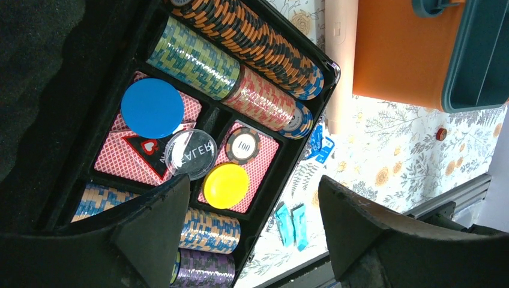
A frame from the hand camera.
Question: Would a right-to-left scan of this photo reach the blue disc before the chip at (x=242, y=147)?
1: no
2: yes
Answer: 1

Question: To bring the blue disc to the middle of the view, should the viewport pan right or left?
1: left
2: right
Answer: 1

